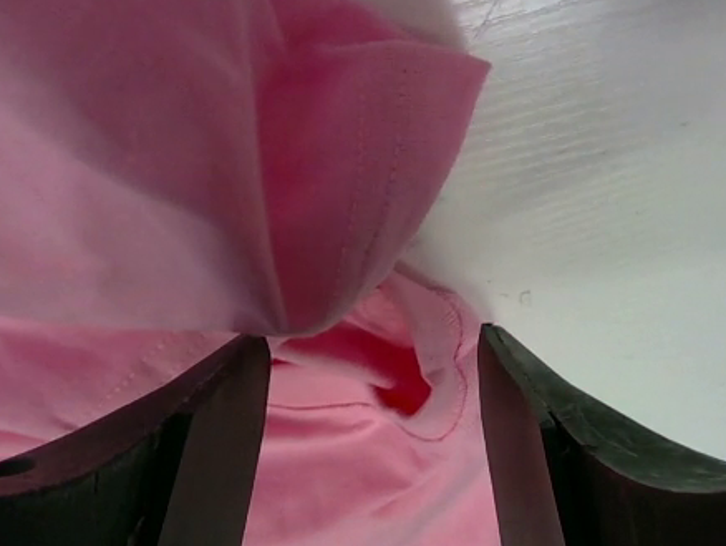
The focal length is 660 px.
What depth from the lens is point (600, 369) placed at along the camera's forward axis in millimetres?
209

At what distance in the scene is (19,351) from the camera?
15.3 cm

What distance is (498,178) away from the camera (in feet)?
0.52

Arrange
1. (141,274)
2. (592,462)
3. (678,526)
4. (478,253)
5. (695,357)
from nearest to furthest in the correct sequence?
(678,526) < (592,462) < (141,274) < (478,253) < (695,357)

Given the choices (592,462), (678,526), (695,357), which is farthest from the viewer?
(695,357)

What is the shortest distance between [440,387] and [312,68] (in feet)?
0.31

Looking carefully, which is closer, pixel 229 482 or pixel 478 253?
pixel 229 482

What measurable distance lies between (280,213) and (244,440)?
0.04m

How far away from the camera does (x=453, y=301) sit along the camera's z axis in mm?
179

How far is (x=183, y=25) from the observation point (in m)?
0.10

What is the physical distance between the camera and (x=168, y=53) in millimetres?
104

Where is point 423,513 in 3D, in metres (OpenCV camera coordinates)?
(0.022, 0.087, 0.238)

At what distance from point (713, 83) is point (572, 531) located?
0.12 m

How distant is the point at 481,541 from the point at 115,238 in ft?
0.68

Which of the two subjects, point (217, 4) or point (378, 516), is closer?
point (217, 4)

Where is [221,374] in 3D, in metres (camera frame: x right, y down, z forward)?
(-0.024, 0.018, 0.115)

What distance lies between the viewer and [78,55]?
0.328ft

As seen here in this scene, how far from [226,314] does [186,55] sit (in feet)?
0.17

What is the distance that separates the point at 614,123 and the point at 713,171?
34 millimetres

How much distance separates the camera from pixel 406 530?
245 mm

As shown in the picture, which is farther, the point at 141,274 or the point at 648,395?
the point at 648,395

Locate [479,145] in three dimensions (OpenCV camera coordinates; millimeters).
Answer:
(27, -30, 152)

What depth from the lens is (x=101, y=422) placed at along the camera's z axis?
3.77 inches
